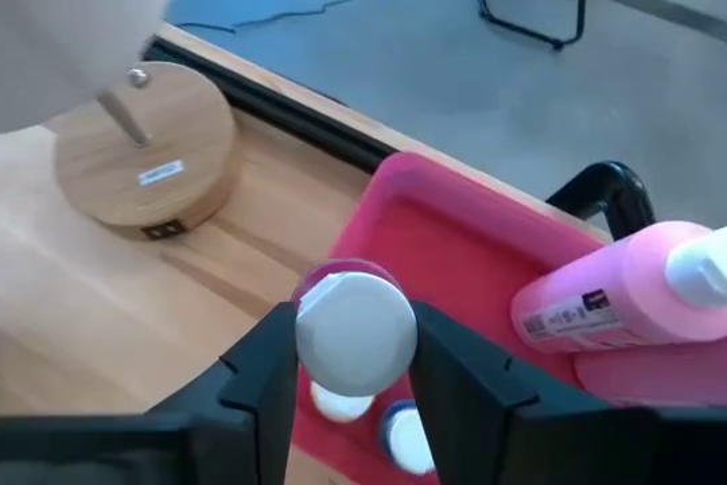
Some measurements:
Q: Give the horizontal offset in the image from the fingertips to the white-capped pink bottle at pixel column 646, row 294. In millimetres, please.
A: Best guess: 124 mm right.
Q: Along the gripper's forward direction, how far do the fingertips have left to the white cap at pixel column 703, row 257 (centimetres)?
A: The white cap at pixel column 703, row 257 is 5.3 cm ahead.
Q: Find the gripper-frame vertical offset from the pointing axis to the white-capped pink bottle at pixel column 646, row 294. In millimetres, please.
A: It's 26 mm down in the gripper's frame.
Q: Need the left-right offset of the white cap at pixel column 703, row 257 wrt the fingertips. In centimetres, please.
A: 13.5 cm right.
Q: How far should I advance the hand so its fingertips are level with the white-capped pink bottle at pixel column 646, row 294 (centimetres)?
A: Close to 6.1 cm.
